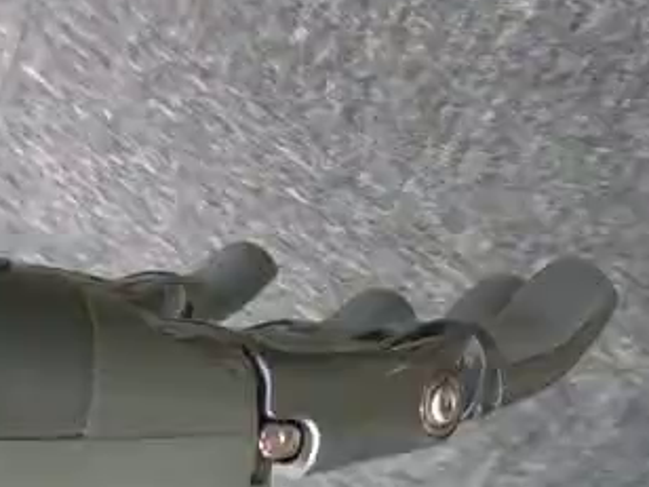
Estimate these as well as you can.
(1) how far away is the point at 51,222 from the camera in this shot
A) 77.9 cm B) 132.5 cm C) 383.4 cm D) 225.4 cm
Solution: A
(2) Seen from the camera, which is farther off, the point at 178,226 or the point at 631,188?
A) the point at 631,188 B) the point at 178,226
Solution: B
(3) What distance separates the point at 637,148 from the point at 557,209?
A) 6.6 cm B) 3.8 cm
Solution: A
(4) How far would I have to move to get from the point at 51,222 to the point at 81,36 in a straight line?
A) 17.1 cm B) 7.8 cm
Solution: A
(5) what depth is the point at 159,199 at
A) 145.3 cm B) 72.1 cm C) 17.8 cm D) 35.8 cm
Solution: B
